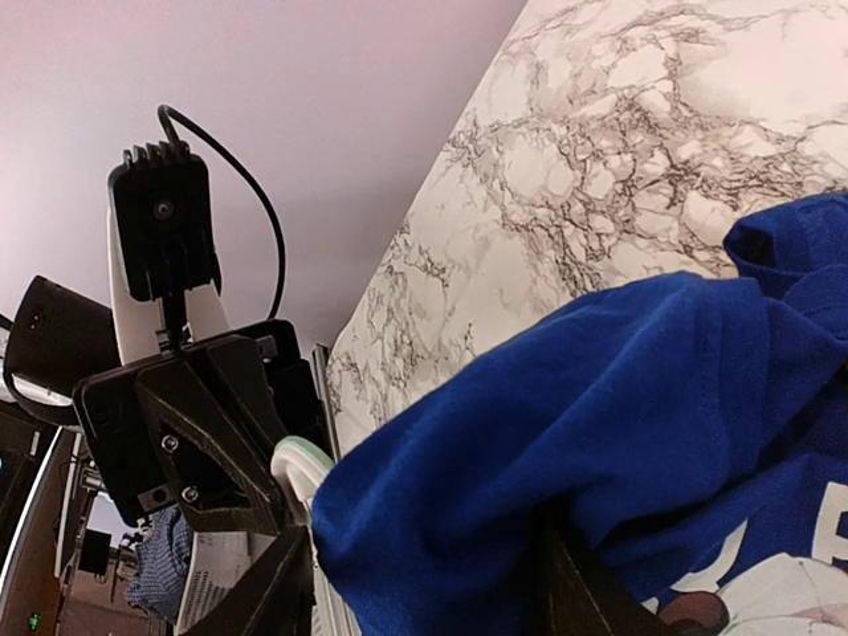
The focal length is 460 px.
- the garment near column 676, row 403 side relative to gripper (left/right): Right
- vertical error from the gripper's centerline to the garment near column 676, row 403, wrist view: 35 millimetres up
